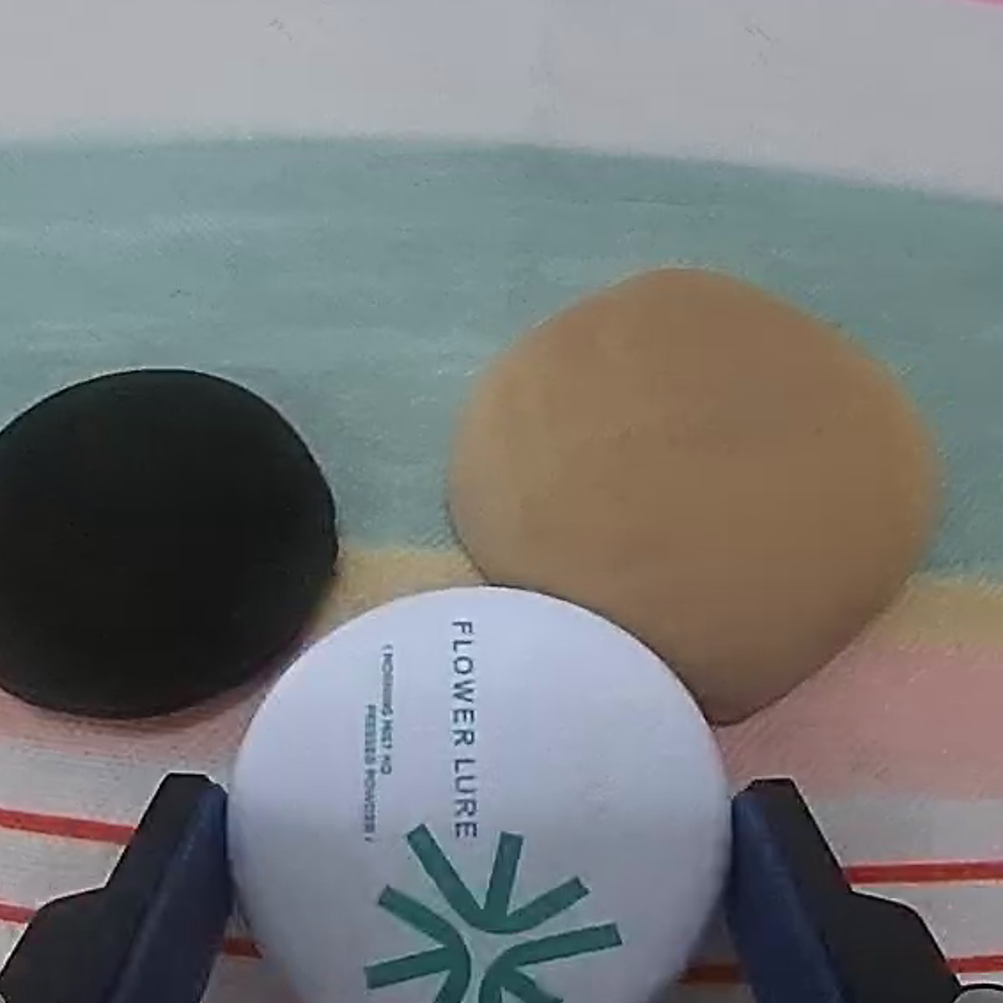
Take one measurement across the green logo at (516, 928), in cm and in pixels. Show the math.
Real span ≈ 2.4 cm
Opposite edges: (396, 917), (620, 939)
Span in the image = sqrt((620 - 396)^2 + (939 - 917)^2) = 225 px
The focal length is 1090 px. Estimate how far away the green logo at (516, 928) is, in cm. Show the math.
Distance from the camera = focal length * real span / span in the image = 1090 * 2.4 / 225 = 11.6 cm
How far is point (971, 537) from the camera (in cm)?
15.3
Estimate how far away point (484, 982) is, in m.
0.11
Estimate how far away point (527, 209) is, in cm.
18.4
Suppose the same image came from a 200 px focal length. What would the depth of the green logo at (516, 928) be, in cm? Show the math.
Distance from the camera = focal length * real span / span in the image = 200 * 2.4 / 225 = 2.1 cm
